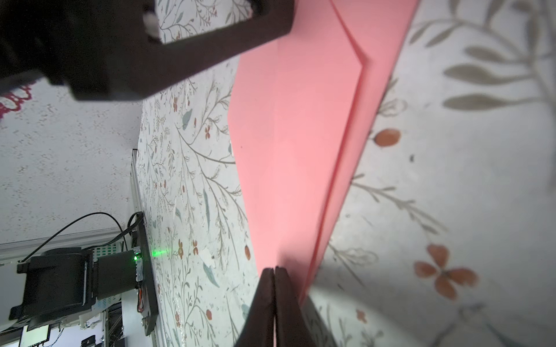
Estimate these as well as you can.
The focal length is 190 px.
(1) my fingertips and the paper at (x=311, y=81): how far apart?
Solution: 8.8 cm
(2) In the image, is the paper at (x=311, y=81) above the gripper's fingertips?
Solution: yes
